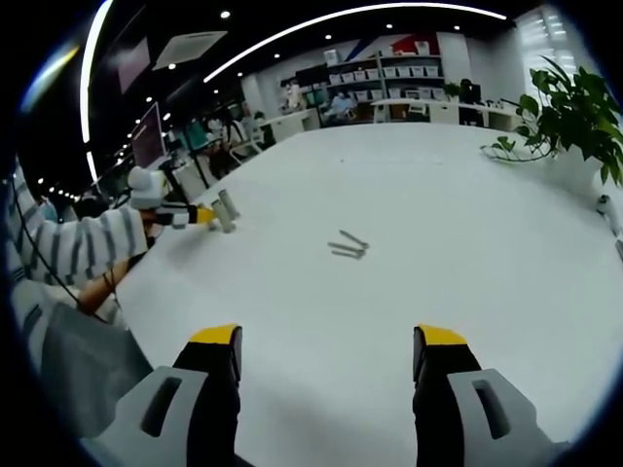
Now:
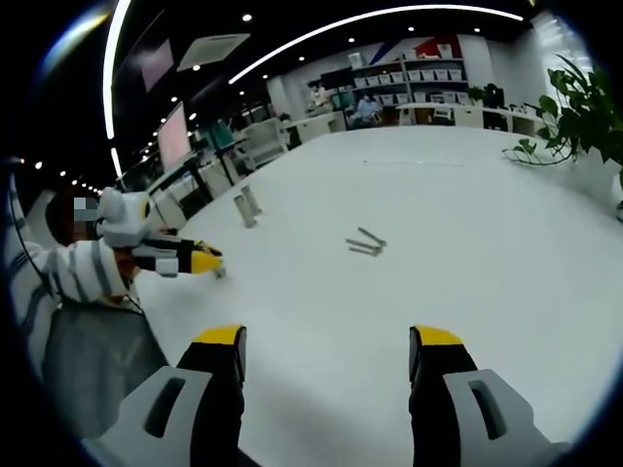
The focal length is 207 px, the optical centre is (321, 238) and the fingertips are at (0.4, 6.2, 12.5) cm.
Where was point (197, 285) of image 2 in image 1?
[178, 292]
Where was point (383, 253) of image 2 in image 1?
[366, 255]
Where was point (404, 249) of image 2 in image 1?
[388, 250]
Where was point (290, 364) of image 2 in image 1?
[284, 368]
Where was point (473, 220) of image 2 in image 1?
[454, 219]
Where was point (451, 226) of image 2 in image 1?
[433, 225]
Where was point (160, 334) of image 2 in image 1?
[144, 343]
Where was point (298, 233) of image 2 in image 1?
[278, 237]
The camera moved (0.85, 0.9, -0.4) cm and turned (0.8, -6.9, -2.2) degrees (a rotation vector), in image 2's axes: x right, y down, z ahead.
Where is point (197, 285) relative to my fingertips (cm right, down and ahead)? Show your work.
Match in image 1: (178, 292)
Lens distortion: too large to triangulate
Depth ~ 28.3 cm
Right of the camera ~ -20.0 cm
Down from the camera ~ 7.6 cm
Offset = (right, down, depth) - fingertips = (-20.0, 7.6, 28.3) - (0.4, 6.2, 12.5) = (-20.4, 1.4, 15.8) cm
Would closing now pinch that exact spot? no
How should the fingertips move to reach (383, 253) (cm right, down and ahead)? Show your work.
Match in image 1: (366, 255)
Lens distortion: small
Corrected for the turn = (366, 255) rotated by (-0.8, 6.9, 2.2) degrees = (392, 261)
Parallax in x = 392 - 383 = 9 px, too small to triangulate
Depth ~ 23.7 cm
Right of the camera ~ 7.3 cm
Down from the camera ~ 1.8 cm
Offset = (right, down, depth) - fingertips = (7.3, 1.8, 23.7) - (0.4, 6.2, 12.5) = (6.9, -4.4, 11.2) cm
Would closing now pinch that exact spot? no
